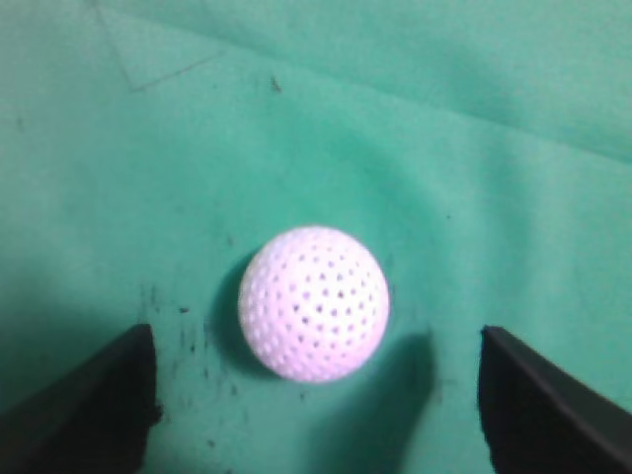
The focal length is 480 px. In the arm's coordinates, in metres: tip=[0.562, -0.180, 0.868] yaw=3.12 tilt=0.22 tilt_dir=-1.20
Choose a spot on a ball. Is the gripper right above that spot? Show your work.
Ball: pixel (313, 303)
Going straight down, the gripper lands at: (313, 320)
Gap right in the picture ~ 0.000 m
Gap up in the picture ~ 0.006 m
Picture right, in the arm's axes = (cos(yaw), sin(yaw)) = (cos(3.12), sin(3.12)) = (-1.000, 0.022)
Picture up, in the arm's axes = (-sin(yaw), cos(yaw)) = (-0.022, -1.000)
Move = gap right * picture right + gap up * picture up = 0.000 * (-1.000, 0.022) + 0.006 * (-0.022, -1.000) = (0.000, -0.006) m
Target = tip + move = (0.562, -0.180) + (0.000, -0.006) = (0.562, -0.186) m
Length of the move = sqrt(0.000**2 + (-0.006)**2) = 0.006 m
Lined up (within 0.02 m)? 0.006 < 0.02, so yes
